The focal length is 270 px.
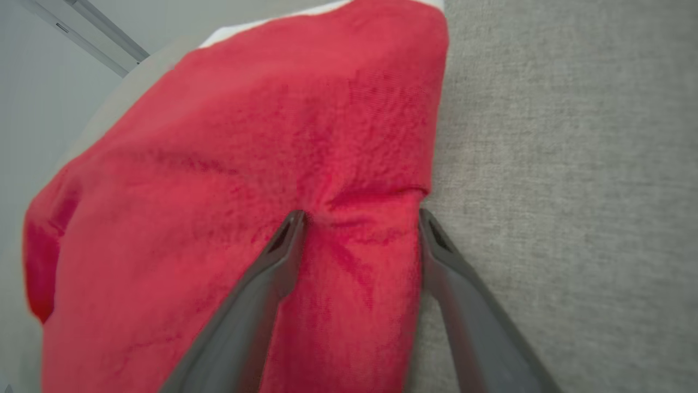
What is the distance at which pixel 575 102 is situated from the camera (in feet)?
0.315

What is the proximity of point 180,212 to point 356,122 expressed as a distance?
0.071 meters

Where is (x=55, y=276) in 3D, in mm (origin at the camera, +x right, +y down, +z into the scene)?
(-133, 36, 115)

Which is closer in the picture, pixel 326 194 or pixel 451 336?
pixel 451 336

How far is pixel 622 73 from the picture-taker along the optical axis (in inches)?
3.69

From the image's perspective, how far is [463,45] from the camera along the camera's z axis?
0.431 feet

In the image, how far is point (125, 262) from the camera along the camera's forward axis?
0.096 metres

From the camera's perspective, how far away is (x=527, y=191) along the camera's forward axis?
0.090 meters

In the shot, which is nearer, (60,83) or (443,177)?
(443,177)

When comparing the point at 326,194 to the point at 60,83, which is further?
the point at 60,83

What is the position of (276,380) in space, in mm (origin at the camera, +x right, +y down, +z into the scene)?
(-23, 59, 85)

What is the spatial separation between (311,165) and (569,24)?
12.8 cm

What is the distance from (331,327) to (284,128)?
0.219ft

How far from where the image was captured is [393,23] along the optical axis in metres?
0.087

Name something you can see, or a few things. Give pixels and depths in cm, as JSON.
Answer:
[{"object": "garment", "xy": [246, 136], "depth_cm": 9.3}]

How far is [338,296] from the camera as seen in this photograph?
89mm

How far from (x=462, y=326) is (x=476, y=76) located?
4.16 inches

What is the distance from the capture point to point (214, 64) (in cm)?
10.9
